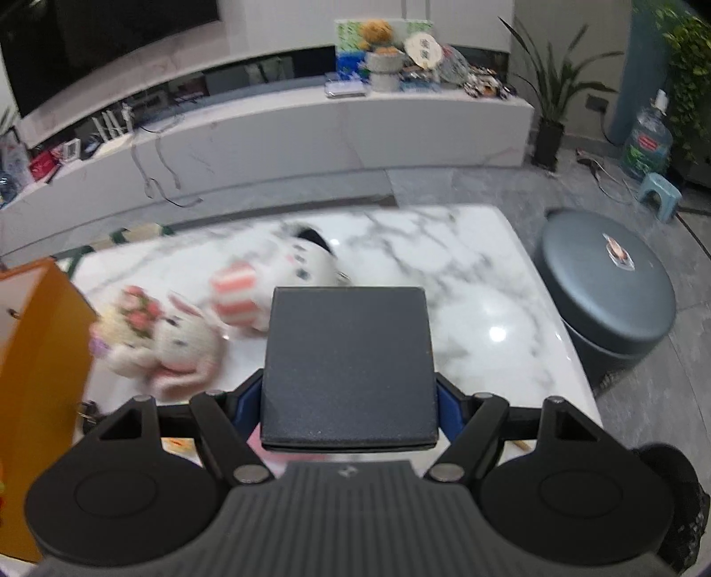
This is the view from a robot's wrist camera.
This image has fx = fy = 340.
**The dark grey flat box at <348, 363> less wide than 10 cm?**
Yes

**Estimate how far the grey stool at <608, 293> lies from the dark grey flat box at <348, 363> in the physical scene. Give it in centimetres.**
I'd say 34.8 cm.

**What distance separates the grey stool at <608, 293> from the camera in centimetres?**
Around 29.7 cm.

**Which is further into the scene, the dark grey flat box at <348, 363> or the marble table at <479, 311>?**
That's the marble table.

